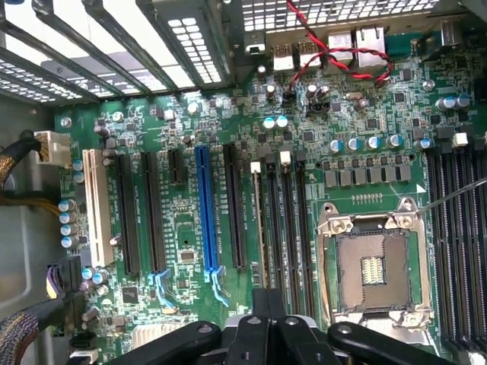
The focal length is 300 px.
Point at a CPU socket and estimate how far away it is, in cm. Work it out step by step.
Pixel: (372, 266)
Opposite edges: (319, 277), (428, 270)
Apparent span = √((428 − 319)² + (277 − 270)²) = 109 px
True span ≈ 7.8 cm
Distance from the camera = focal length × true span / apparent span = 300 × 7.8 / 109 = 21.5 cm
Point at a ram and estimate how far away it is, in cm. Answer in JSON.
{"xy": [262, 229], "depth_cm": 21.4}
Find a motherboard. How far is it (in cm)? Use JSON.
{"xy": [364, 129], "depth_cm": 21.6}
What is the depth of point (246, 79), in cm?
22.3
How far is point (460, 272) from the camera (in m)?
0.208
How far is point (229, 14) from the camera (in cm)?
16.2
